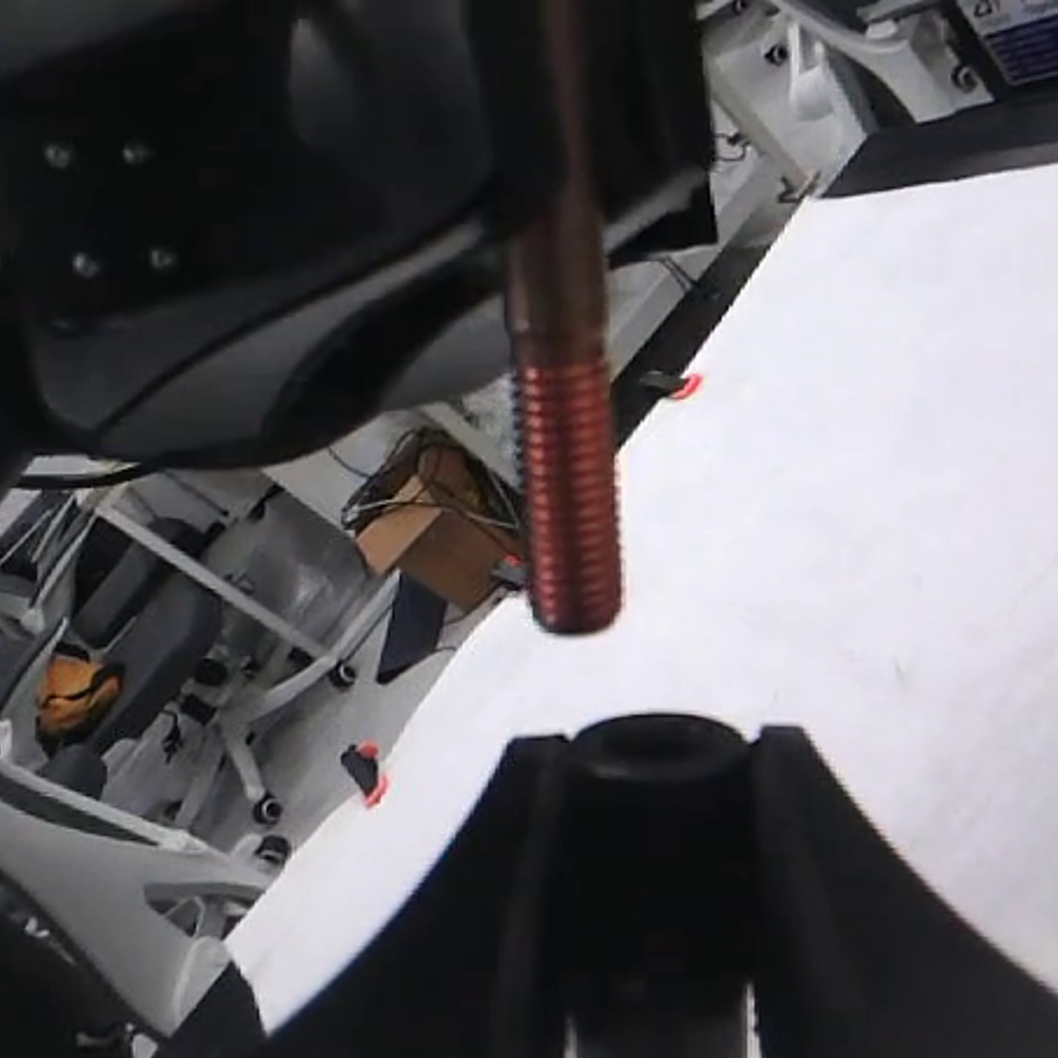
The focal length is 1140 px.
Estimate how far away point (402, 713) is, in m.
2.161
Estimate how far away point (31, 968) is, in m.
1.061
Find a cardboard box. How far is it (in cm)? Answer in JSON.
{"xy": [430, 536], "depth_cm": 212.5}
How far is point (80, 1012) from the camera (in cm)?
106.6
